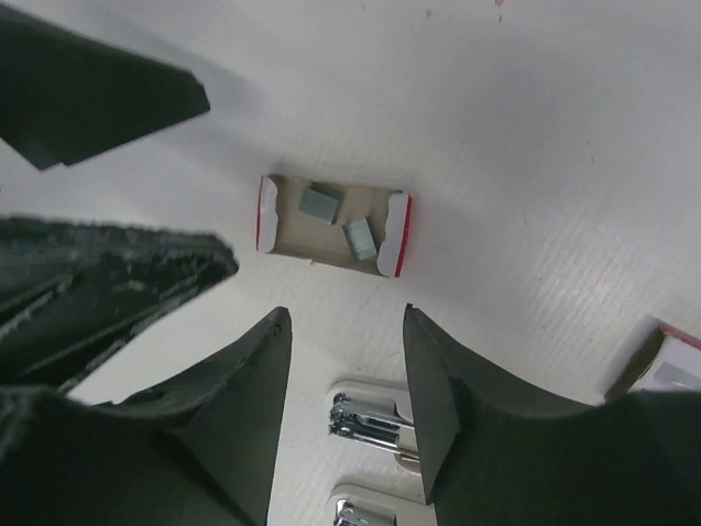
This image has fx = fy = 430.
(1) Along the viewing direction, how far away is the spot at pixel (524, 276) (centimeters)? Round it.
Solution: 18 centimetres
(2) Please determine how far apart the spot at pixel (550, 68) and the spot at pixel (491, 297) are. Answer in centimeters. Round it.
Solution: 10 centimetres
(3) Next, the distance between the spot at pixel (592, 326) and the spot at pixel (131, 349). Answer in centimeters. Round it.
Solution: 26 centimetres
